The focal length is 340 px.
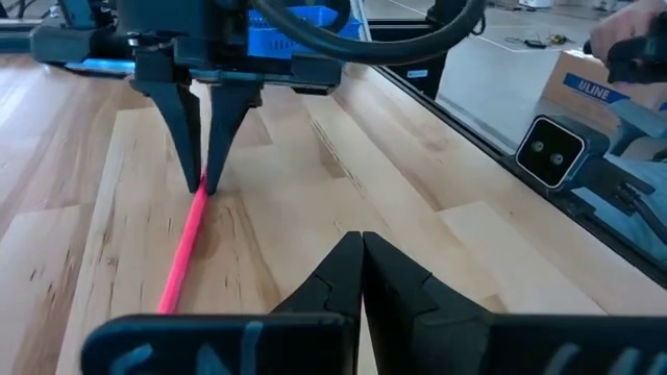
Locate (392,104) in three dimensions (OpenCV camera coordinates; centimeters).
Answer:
(6.5, -9.8, 38.6)

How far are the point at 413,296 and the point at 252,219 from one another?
0.175 metres

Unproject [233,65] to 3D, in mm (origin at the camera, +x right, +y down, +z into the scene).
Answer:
(-66, -81, 217)

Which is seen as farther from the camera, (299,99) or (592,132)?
(299,99)

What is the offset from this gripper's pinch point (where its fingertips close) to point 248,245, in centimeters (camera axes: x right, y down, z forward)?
(-6.4, 1.5, 9.8)

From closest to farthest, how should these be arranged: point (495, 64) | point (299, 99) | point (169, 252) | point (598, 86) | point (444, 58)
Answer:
1. point (169, 252)
2. point (299, 99)
3. point (444, 58)
4. point (598, 86)
5. point (495, 64)

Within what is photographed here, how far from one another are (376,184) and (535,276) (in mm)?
122

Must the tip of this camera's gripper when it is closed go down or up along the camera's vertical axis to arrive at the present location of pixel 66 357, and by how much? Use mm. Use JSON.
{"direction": "down", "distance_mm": 56}

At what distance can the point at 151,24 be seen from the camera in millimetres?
182

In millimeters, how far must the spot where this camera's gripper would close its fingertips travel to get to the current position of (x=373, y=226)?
120

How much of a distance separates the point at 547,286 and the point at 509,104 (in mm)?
2852

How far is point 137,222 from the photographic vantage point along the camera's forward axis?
215 mm

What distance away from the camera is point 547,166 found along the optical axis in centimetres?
25.9

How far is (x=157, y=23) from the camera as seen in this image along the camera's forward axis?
182 mm

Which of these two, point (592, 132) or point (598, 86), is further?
point (598, 86)

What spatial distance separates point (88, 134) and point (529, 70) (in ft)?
12.887

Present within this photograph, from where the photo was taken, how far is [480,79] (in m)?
3.048

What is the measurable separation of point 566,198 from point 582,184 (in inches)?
0.59

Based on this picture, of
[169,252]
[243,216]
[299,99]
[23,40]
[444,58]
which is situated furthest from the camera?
[444,58]

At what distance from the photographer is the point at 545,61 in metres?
3.644

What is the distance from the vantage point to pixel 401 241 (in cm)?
22.0

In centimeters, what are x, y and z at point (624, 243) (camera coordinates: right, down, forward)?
(19.8, 3.6, 22.9)

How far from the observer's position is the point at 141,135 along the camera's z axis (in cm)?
29.7

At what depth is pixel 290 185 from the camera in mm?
255

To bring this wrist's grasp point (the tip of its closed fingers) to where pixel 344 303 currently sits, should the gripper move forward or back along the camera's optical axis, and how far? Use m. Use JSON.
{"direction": "back", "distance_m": 0.048}

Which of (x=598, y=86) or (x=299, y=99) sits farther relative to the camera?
(x=598, y=86)

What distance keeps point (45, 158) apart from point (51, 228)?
0.090 meters
